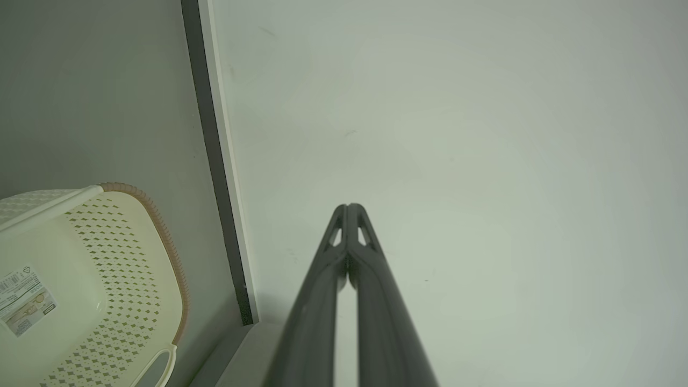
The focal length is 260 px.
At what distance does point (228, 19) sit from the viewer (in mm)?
531

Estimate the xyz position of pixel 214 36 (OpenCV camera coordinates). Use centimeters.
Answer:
(-27.0, -31.6, 54.8)

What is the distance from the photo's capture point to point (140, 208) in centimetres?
36.3

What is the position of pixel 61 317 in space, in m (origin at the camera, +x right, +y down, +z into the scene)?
(-0.442, 0.208, 0.388)

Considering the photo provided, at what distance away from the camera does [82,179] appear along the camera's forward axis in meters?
0.399

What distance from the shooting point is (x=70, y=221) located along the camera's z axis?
1.253 ft

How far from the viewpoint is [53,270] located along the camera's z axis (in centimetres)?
37.4

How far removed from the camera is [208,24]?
1.780ft

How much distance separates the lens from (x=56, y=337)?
38.1 cm

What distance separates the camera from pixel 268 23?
521mm

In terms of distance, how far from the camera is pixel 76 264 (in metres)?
0.406

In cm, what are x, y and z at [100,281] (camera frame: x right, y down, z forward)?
(-42.2, 16.8, 44.3)
